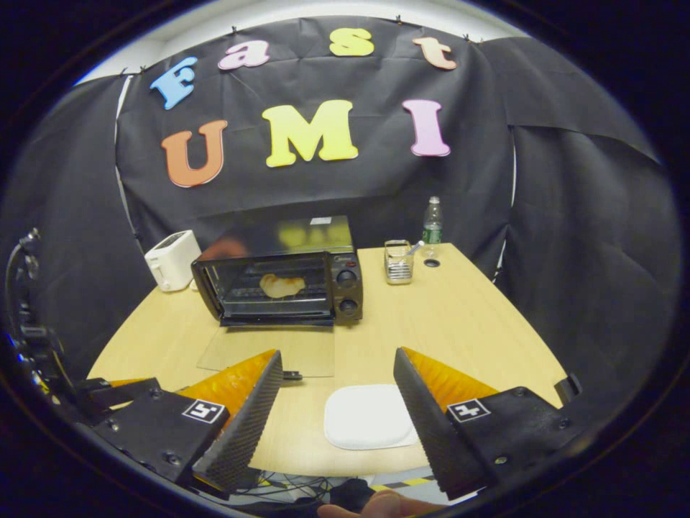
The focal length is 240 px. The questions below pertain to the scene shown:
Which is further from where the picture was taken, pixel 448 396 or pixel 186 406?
pixel 448 396

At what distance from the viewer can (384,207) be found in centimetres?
89.7

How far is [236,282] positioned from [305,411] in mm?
402

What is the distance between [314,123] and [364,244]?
0.608 metres

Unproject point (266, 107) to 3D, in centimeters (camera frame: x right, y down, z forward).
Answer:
(-30.3, -68.8, 68.5)

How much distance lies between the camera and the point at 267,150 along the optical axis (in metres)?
0.757

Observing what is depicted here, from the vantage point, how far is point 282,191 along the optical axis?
84.1cm

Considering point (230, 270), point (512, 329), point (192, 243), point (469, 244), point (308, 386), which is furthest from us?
point (469, 244)

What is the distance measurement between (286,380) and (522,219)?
1.152 m

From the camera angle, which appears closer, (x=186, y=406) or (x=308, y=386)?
(x=186, y=406)

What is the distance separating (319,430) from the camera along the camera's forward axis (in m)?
0.262

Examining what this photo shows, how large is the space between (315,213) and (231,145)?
46.9cm

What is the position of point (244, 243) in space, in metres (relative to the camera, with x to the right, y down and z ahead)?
(-0.230, -0.041, 0.489)

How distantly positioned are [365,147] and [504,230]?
0.816 metres

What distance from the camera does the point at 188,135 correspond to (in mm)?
633

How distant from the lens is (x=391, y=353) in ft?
1.336

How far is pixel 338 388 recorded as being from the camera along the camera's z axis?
34.1 cm

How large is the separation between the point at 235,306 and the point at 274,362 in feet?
1.397

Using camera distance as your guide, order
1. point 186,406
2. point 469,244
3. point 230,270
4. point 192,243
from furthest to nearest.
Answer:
point 469,244 → point 192,243 → point 230,270 → point 186,406

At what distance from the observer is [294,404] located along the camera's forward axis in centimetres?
31.1

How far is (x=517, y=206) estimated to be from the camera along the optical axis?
0.842m

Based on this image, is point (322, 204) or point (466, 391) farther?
point (322, 204)

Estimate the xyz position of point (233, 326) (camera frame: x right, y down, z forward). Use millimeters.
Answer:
(-261, 179, 476)
